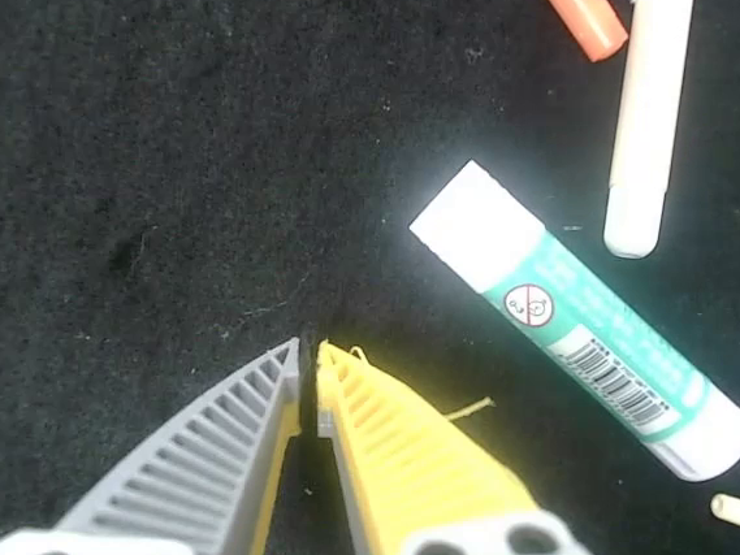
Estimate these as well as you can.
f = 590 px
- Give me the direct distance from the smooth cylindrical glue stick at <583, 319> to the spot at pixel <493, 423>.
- Somewhere around 35 mm.
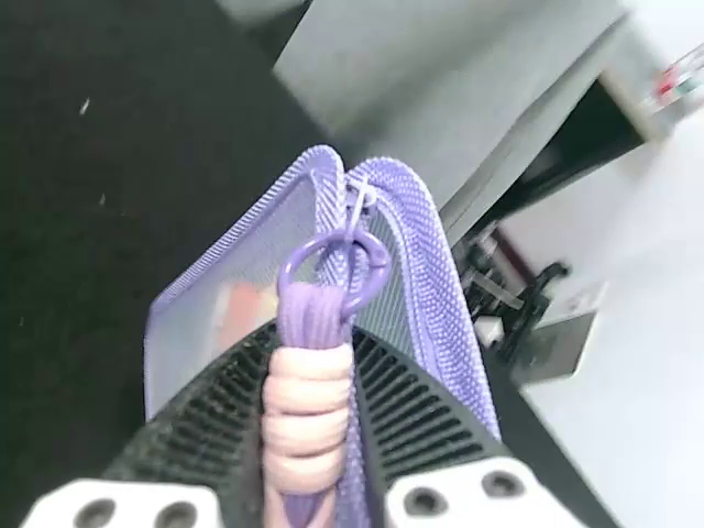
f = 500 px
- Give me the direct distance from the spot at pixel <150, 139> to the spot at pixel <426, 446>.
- Somewhere around 358 mm.
